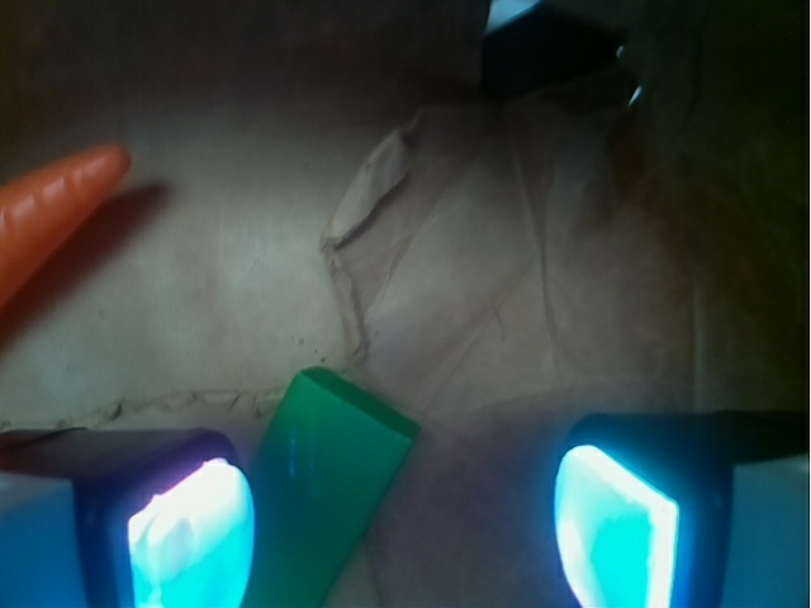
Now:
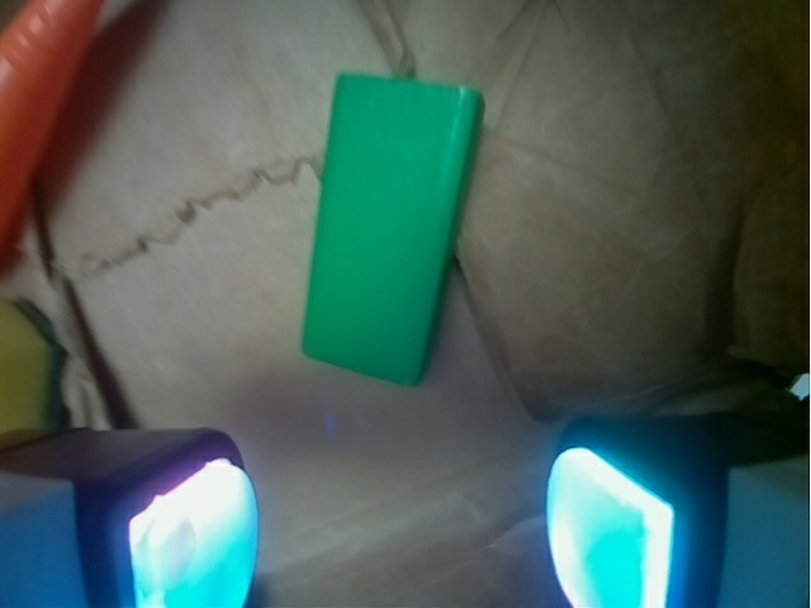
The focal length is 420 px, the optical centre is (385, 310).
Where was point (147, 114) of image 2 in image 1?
[103, 309]
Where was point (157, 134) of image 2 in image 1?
[107, 331]
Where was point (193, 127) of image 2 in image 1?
[145, 335]
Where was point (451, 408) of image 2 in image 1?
out of view
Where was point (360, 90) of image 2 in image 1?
[308, 382]
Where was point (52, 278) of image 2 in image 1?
out of view
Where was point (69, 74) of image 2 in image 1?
[32, 272]
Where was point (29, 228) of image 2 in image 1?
out of view
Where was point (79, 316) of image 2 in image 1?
out of view
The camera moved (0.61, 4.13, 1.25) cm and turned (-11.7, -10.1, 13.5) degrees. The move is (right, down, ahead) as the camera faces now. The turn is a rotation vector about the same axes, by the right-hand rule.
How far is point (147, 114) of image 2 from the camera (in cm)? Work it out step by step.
In image 1: (103, 309)
Lens distortion: too large to triangulate
Depth ≈ 10.0 cm
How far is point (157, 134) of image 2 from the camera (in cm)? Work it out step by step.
In image 1: (107, 331)
Lens distortion: too large to triangulate
Depth ≈ 10.1 cm
